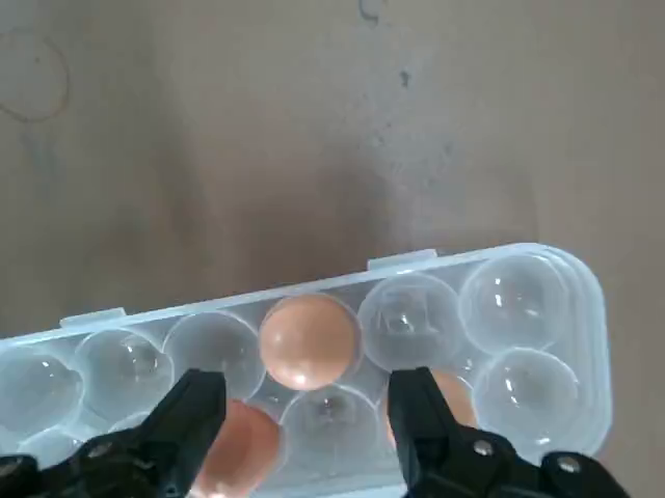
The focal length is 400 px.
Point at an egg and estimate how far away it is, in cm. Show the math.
Position in the image: (308, 331)
Opposite edges: (260, 342), (355, 342)
Apparent size = 355 - 260 = 95 px
Physical size ≈ 4.3 cm
Depth = focal length × physical size / apparent size = 400 × 4.3 / 95 = 18.1 cm
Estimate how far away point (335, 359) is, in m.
0.173
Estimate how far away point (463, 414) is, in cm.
17.4
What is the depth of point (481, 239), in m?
0.206
